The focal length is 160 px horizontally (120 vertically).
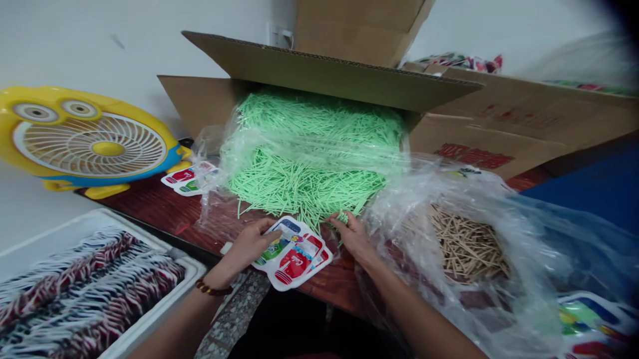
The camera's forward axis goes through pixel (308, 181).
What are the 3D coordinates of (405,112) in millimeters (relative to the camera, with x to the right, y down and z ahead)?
(290, -274, 471)

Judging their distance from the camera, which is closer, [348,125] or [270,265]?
[270,265]

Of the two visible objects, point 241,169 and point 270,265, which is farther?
point 241,169

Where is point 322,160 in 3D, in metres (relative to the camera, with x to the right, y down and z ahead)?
(0.036, -0.075, 0.431)

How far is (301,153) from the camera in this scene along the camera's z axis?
17.50 inches

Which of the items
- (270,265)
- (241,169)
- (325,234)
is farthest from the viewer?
(241,169)

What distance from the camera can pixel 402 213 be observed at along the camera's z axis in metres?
0.368

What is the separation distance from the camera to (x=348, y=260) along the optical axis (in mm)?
346

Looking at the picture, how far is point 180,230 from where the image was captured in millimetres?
359

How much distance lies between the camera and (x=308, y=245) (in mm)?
338

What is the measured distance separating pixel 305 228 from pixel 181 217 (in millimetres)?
304

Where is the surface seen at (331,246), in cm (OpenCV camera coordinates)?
(5.1, 20.3, 36.2)

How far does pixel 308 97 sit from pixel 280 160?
288 millimetres

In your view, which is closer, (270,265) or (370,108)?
(270,265)

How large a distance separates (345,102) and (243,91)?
0.975 ft

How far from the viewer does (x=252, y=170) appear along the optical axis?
451 mm

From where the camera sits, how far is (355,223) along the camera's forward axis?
0.334 metres

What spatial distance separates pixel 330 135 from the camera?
1.514 feet

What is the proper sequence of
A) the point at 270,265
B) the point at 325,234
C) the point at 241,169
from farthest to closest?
the point at 241,169 > the point at 325,234 > the point at 270,265

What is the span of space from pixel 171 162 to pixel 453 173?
0.855m

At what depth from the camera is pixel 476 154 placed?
1.826 ft

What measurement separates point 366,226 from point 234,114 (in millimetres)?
529

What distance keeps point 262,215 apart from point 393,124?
1.707 ft
